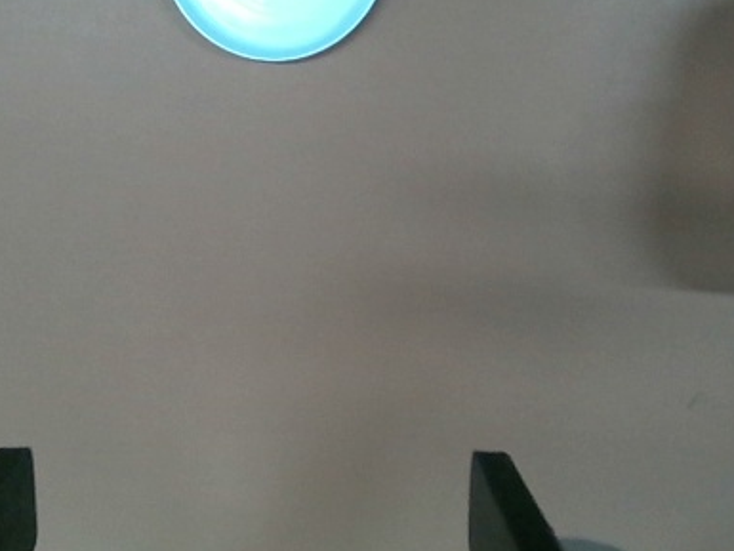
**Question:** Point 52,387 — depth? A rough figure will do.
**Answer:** 67 cm

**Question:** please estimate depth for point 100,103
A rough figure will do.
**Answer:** 61 cm

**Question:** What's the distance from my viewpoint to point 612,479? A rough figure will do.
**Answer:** 73 cm

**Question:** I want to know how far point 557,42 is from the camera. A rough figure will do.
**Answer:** 62 cm

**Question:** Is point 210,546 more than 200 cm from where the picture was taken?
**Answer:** No

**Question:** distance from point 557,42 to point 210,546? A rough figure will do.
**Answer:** 56 cm

